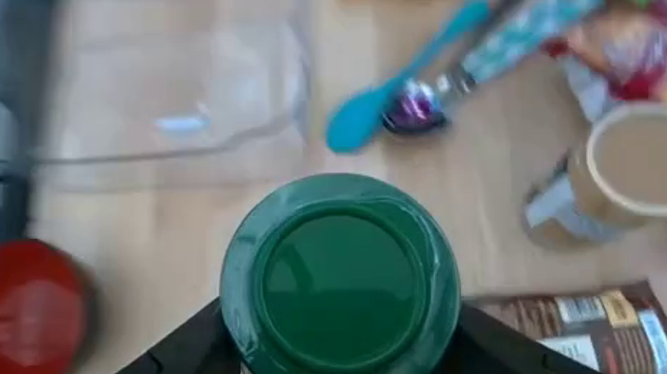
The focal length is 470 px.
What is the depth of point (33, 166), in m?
0.405
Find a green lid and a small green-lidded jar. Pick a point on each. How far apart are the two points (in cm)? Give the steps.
Green lid: pixel (251, 366), depth ≈ 8.3 cm
Small green-lidded jar: pixel (342, 285), depth ≈ 8.3 cm
Gap across the image ≈ 2.2 cm
Depth gap = 8.3 - 8.3 = 0.0 cm
Total distance = √(gap across the image² + depth gap²) = √(2.2² + 0.0²) = 2.2 cm
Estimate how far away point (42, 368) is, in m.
0.320
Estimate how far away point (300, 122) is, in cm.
37.9
